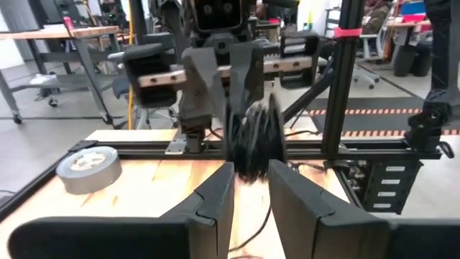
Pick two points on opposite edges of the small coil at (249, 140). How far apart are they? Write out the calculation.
Actual span ≈ 3.9 cm
Edge pixels: (223, 147), (283, 133)
Apparent span = √((283 - 223)² + (147 - 133)²) = 62 px
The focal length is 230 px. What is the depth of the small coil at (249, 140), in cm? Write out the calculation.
Distance from the camera = focal length · actual span / apparent span = 230 · 3.9 / 62 = 14.5 cm
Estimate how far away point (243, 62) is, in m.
0.197
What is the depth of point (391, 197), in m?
0.677
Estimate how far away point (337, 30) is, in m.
0.505
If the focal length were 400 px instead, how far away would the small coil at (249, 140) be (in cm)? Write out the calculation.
Distance from the camera = focal length · actual span / apparent span = 400 · 3.9 / 62 = 25.2 cm
